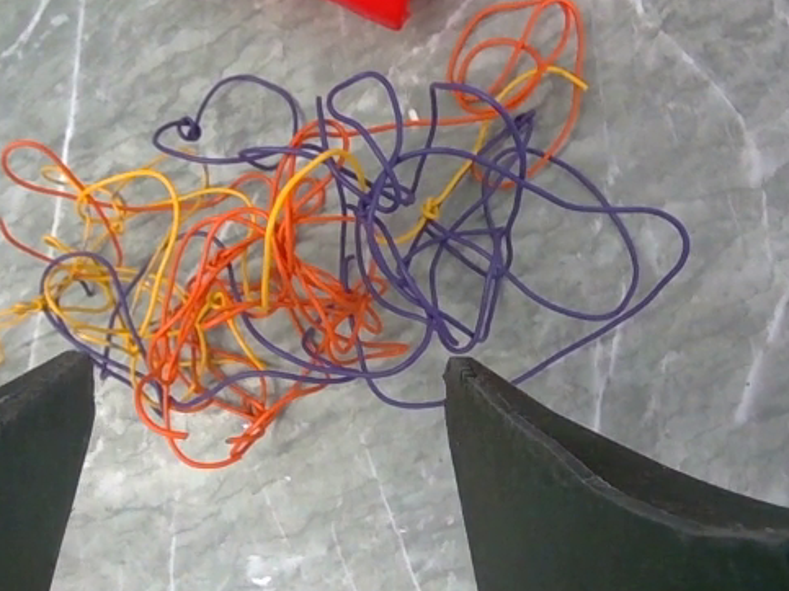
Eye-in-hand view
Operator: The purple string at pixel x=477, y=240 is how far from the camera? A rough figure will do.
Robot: 10 inches
